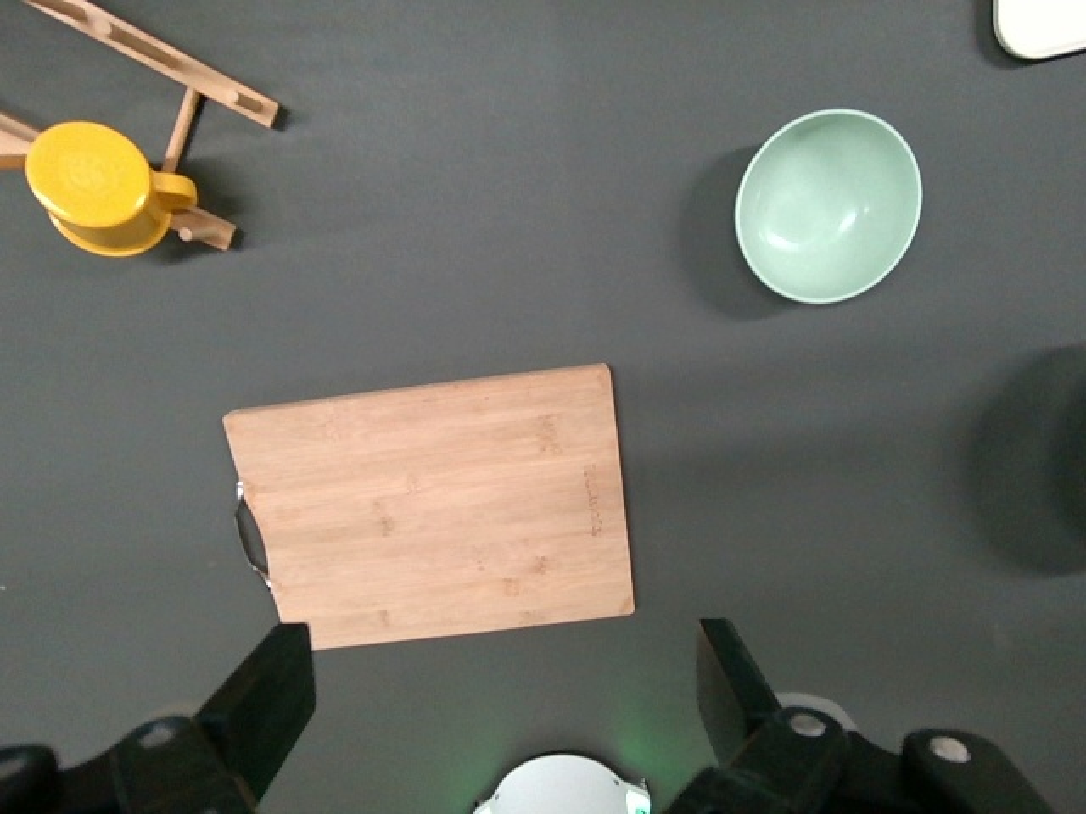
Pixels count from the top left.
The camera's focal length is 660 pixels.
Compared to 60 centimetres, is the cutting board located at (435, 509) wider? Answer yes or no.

No

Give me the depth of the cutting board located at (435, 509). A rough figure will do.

Roughly 58 centimetres

